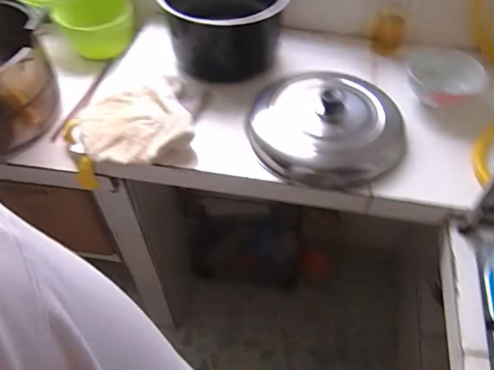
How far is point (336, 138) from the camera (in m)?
0.708
